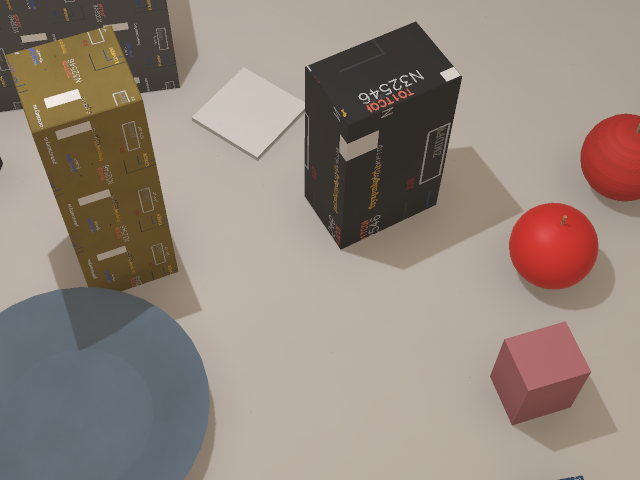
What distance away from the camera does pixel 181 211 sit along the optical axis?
0.838 metres

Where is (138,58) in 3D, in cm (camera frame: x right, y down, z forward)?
(-16.0, -16.0, 86.8)

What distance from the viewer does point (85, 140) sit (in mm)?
633

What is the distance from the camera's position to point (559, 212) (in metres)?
0.767

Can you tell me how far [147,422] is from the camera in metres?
0.732

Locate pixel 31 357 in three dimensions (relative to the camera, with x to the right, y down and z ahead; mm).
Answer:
(-221, 90, 756)

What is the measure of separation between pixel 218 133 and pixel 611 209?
34.8 centimetres

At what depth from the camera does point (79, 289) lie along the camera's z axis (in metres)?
0.768

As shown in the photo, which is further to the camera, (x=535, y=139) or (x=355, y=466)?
(x=535, y=139)

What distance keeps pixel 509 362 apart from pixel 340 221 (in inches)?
6.93

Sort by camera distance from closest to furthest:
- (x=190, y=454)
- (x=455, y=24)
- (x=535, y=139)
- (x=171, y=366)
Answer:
1. (x=190, y=454)
2. (x=171, y=366)
3. (x=535, y=139)
4. (x=455, y=24)

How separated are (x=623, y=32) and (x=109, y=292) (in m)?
0.552

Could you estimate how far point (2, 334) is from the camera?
2.470 feet

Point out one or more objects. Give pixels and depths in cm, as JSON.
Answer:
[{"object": "box", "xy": [377, 132], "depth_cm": 70.7}]

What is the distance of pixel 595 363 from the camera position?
76.8 cm

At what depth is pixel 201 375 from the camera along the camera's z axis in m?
0.731

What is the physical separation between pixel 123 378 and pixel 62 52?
252 mm

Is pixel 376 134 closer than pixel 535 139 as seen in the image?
Yes
